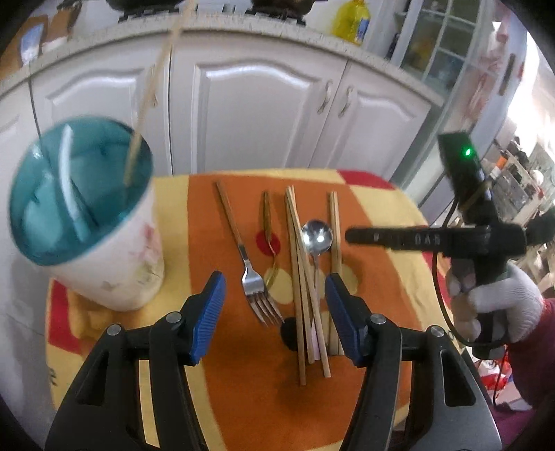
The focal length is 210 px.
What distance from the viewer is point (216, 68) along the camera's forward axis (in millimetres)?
386

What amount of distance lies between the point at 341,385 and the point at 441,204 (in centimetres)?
82.8

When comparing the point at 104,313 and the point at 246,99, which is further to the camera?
the point at 246,99

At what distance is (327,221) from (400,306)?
153 millimetres

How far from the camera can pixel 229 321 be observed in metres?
0.181

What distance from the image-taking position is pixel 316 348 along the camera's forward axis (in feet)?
0.580

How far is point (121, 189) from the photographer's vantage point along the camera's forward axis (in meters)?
0.124

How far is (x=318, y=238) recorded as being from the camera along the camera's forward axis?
245mm

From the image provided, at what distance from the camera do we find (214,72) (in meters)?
0.394

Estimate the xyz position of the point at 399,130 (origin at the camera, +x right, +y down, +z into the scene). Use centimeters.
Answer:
(48.3, -37.2, 66.2)

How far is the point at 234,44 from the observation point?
347mm

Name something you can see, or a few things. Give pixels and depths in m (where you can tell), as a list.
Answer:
- gold fork [269, 236]: 0.253 m
- silver fork [250, 274]: 0.215 m
- chopstick [153, 90]
- steel spoon [316, 238]: 0.245 m

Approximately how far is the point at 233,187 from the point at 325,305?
0.197 meters

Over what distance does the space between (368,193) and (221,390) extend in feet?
1.217

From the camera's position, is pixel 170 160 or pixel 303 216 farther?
pixel 170 160

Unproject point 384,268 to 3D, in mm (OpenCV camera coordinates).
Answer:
(150, 56, 259)

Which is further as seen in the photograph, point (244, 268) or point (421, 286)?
point (421, 286)

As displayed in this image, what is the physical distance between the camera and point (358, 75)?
0.464 metres
